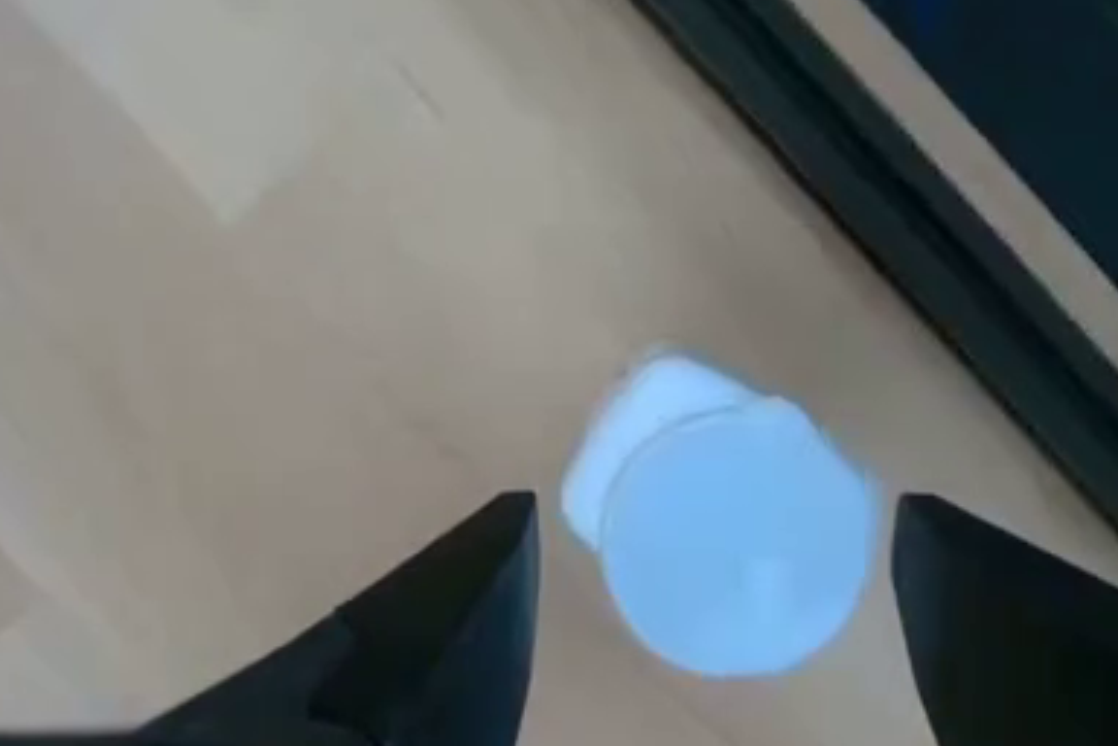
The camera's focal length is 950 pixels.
(1) For a 6.9 centimetres opening, is the white bottle narrow enough?
A. No
B. Yes
Solution: B
(2) Give me the depth of the frame bar.
A. 39.2 centimetres
B. 18.9 centimetres
Solution: B
